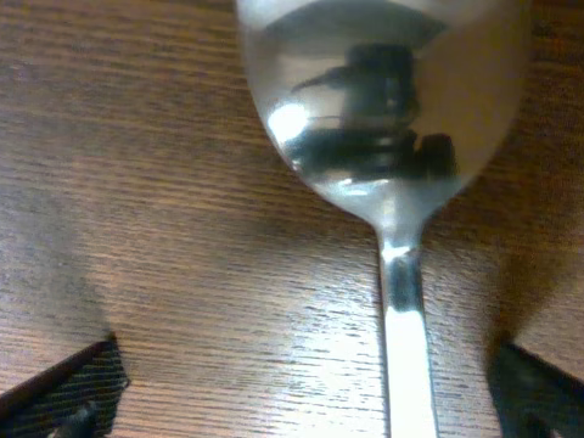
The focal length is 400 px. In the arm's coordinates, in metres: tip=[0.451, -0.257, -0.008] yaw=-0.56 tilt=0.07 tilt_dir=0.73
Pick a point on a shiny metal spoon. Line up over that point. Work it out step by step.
Shiny metal spoon: at (385, 77)
Where the gripper would land: (300, 356)
Gap right in the image: about 0.013 m
Gap up in the image: about 0.065 m
Image right, in the arm's axes = (cos(yaw), sin(yaw)) = (cos(-0.56), sin(-0.56)) = (0.847, -0.531)
Image up, in the arm's axes = (-sin(yaw), cos(yaw)) = (0.531, 0.847)
Move = gap right * image right + gap up * image up = 0.013 * (0.847, -0.531) + 0.065 * (0.531, 0.847) = (0.046, 0.048) m
New position = tip + move = (0.451, -0.257) + (0.046, 0.048) = (0.497, -0.209) m
Length of the move = sqrt(0.046^2 + 0.048^2) = 0.066 m
Lined up before moving (within 0.02 m)? 0.066 >= 0.02, so no
